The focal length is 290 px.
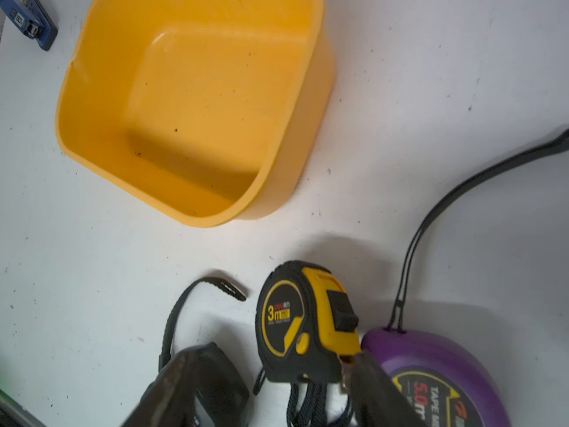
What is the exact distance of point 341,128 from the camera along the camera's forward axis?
207 millimetres

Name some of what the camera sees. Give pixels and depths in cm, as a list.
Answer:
- purple case (448, 393): 13.9 cm
- black-and-yellow case there (294, 325): 15.3 cm

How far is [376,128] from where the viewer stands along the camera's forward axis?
0.649 feet

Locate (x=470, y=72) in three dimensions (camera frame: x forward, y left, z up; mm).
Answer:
(179, -110, 79)

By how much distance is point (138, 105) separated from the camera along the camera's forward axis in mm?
306

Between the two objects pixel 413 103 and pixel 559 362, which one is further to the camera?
pixel 413 103

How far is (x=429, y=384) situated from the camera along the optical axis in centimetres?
14.3

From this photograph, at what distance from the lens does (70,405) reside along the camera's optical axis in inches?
11.70

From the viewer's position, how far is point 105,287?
11.65 inches

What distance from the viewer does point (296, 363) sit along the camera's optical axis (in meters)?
0.149

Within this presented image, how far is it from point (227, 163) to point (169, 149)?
0.247 feet

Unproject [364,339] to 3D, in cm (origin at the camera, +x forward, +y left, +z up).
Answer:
(16.5, -4.3, -6.4)

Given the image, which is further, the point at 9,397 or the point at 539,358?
the point at 9,397

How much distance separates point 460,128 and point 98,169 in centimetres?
25.3

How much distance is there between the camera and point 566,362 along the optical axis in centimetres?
15.0

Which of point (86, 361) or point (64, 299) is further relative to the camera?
point (64, 299)

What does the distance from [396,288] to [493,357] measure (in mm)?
54

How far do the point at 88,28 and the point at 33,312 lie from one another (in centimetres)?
31.7
